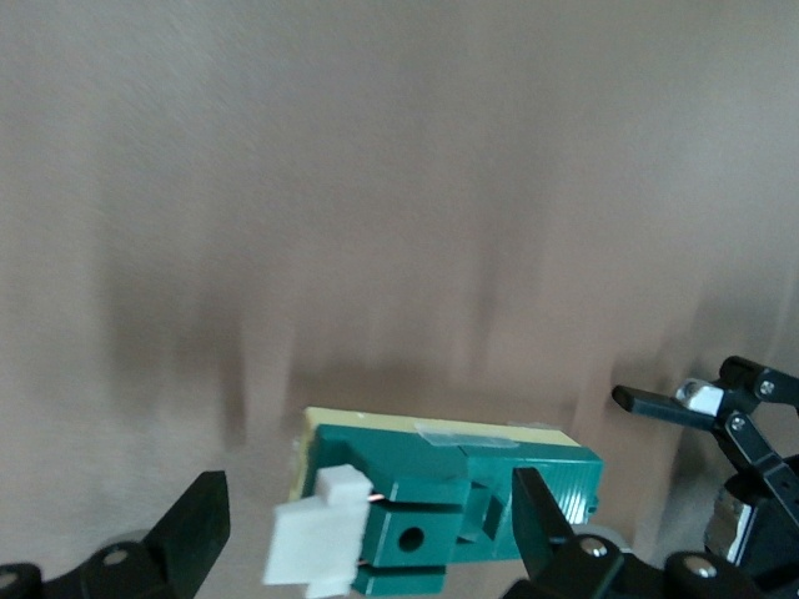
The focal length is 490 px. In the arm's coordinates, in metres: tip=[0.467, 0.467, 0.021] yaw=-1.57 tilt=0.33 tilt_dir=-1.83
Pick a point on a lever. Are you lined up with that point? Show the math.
Lever: at (318, 542)
Going straight down, the gripper lands at: (370, 477)
Offset right in the picture ≈ -0.021 m
Offset up in the picture ≈ -0.004 m
Picture right, in the arm's axes = (cos(yaw), sin(yaw)) = (cos(-1.57), sin(-1.57)) = (0.001, -1.000)
Picture up, in the arm's axes = (-sin(yaw), cos(yaw)) = (1.000, 0.001)
Move = offset right × picture right + offset up × picture up = -0.021 × (0.001, -1.000) + (-0.004) × (1.000, 0.001) = (-0.004, 0.021) m
Target = tip + move = (0.467, 0.467) + (-0.004, 0.021) = (0.463, 0.488) m
Distance to move = √((-0.004)² + 0.021²) = 0.021 m
Lined up (within 0.02 m)? 0.021 ≥ 0.02, so no
